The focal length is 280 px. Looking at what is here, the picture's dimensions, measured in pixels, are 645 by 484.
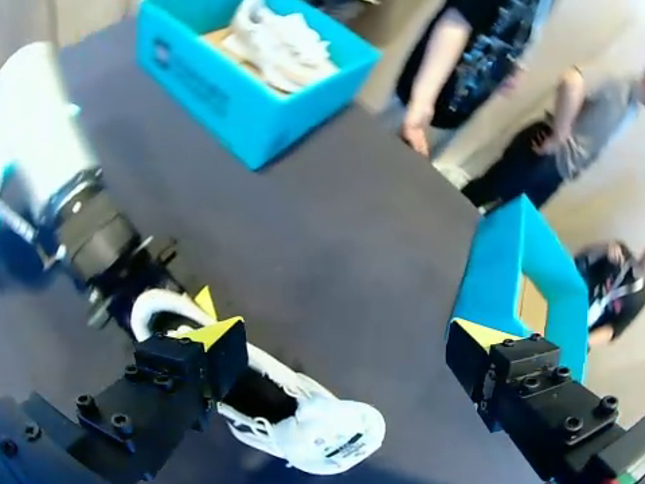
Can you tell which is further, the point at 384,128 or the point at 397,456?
the point at 384,128

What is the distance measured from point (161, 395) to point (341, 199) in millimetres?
418

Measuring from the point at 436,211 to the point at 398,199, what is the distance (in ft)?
0.318

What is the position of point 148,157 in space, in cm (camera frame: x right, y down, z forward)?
(-25.9, -11.6, 34.6)

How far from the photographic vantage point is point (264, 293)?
35.2 cm

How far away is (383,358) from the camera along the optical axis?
38.0 centimetres

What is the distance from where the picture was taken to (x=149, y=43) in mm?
330

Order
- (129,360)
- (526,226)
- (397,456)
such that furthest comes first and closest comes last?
(526,226) > (397,456) > (129,360)

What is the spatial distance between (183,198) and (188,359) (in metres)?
0.328

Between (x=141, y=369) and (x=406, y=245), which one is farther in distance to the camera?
(x=406, y=245)

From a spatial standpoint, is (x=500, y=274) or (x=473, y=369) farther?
(x=500, y=274)

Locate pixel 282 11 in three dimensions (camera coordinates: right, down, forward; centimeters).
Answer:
(-9.8, -48.0, 44.7)

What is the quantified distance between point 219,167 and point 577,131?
4.142 feet

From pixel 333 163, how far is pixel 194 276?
12.06 inches

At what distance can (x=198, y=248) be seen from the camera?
0.338 meters

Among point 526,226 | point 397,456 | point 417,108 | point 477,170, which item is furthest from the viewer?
point 477,170

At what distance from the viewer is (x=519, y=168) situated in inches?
40.45

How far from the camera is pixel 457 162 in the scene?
5.366 ft

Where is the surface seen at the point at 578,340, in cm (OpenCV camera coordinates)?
(60.6, 26.1, 44.3)

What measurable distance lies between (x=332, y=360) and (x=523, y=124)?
5.321ft

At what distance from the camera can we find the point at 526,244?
1.775 feet

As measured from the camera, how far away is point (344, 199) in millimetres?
458

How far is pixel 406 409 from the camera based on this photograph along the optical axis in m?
0.361
